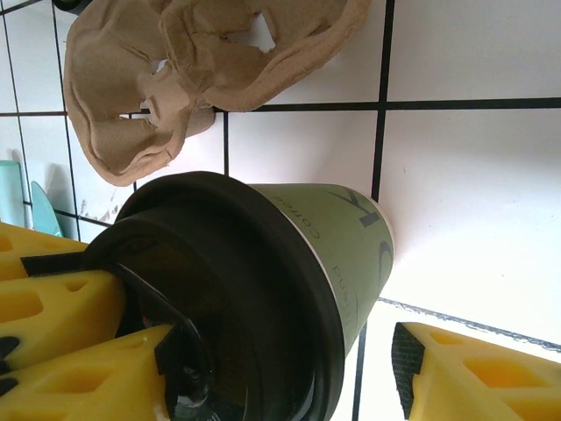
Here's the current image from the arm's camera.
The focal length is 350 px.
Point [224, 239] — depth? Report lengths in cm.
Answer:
approximately 8.1 centimetres
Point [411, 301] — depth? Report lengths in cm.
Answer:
approximately 17.6 centimetres
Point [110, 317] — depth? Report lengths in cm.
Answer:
approximately 9.6 centimetres
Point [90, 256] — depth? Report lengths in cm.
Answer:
approximately 9.8 centimetres
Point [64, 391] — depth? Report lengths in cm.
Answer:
approximately 6.5 centimetres
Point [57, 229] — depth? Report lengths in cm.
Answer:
approximately 34.5 centimetres
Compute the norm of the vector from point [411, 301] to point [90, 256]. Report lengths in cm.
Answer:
approximately 14.8 centimetres
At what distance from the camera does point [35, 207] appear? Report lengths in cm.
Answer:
approximately 35.8 centimetres
